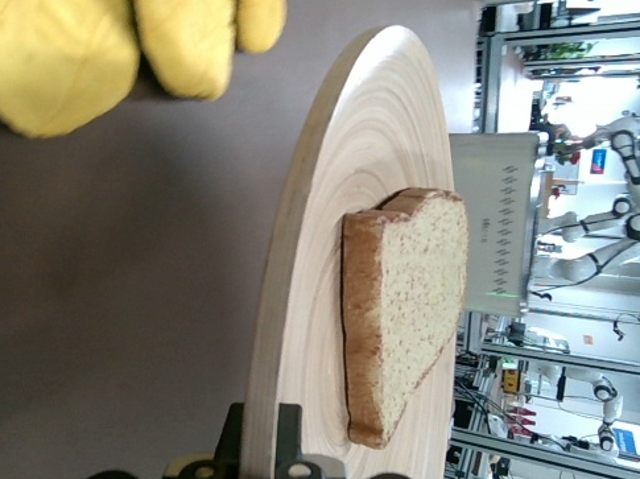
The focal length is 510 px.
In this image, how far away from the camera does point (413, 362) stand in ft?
0.891

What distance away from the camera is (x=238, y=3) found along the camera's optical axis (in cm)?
29.7

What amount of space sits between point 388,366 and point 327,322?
0.144 feet

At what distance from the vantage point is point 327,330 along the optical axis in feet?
0.719

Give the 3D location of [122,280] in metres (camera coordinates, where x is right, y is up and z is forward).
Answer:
(-0.095, -0.020, 0.241)

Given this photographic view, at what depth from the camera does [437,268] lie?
29.4 cm

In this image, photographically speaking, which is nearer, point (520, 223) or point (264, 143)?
point (264, 143)

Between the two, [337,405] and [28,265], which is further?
[337,405]

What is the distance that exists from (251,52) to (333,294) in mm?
181

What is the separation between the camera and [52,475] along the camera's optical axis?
21.0 centimetres

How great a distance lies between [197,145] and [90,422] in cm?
15.7

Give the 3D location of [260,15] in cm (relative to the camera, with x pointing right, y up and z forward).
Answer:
(-3.6, 13.3, 30.6)

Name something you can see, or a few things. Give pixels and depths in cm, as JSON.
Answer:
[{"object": "toaster", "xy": [496, 222], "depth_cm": 63.9}, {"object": "bread", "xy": [404, 309], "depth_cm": 25.3}]

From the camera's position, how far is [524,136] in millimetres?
615

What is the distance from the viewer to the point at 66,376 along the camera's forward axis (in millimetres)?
214

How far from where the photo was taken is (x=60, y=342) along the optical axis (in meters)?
0.211

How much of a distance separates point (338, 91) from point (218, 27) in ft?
0.415

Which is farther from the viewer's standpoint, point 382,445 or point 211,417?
point 211,417
